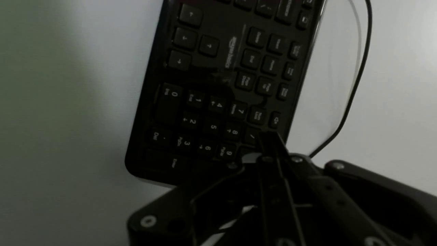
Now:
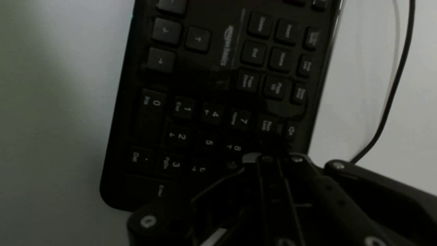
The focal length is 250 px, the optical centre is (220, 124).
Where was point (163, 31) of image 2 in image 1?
[182, 38]
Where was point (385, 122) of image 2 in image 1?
[346, 117]
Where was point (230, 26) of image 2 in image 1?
[234, 37]
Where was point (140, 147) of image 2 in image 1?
[160, 128]
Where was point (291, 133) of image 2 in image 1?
[275, 122]
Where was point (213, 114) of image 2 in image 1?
[218, 105]
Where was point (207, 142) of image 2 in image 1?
[211, 126]
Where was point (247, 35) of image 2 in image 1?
[246, 45]
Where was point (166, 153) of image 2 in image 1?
[179, 133]
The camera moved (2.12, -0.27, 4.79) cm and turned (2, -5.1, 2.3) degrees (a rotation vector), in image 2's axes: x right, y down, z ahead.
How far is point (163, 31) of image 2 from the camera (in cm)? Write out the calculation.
In image 1: (182, 38)
Lens distortion: small
Corrected for the turn = (182, 38) rotated by (-2, 5.1, -2.3) degrees = (202, 50)
Shift in x = 202 - 163 = 39 px
Pixels from centre = 202 - 220 = -18 px
Depth = (focal length * move right - pixels from centre * move ahead) / shift = (250 * 2.12 - (-18) * 4.79) / 39 = (530 - (-86.22)) / 39 = 616.22 / 39 = 15.8 cm
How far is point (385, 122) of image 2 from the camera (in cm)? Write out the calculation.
In image 1: (346, 117)
Lens distortion: small
Corrected for the turn = (346, 117) rotated by (-2, 5.1, -2.3) degrees = (375, 120)
Shift in x = 375 - 385 = -10 px
Pixels from centre = 375 - 220 = 155 px
Depth = (focal length * move right - pixels from centre * move ahead) / shift = (250 * 2.12 - 155 * 4.79) / (-10) = (530 - 742.45) / (-10) = -212.45 / (-10) = 21.2 cm
